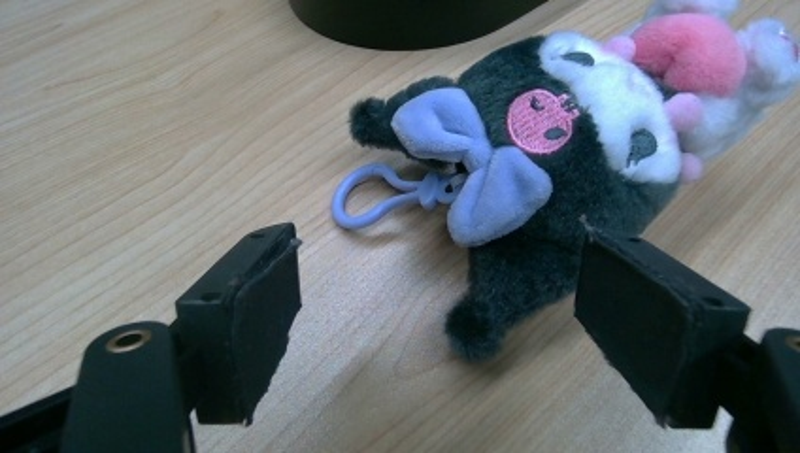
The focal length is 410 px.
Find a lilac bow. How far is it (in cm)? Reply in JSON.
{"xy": [436, 125], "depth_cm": 11.8}
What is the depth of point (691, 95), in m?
0.114
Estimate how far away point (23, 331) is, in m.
0.136
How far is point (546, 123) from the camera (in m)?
0.112
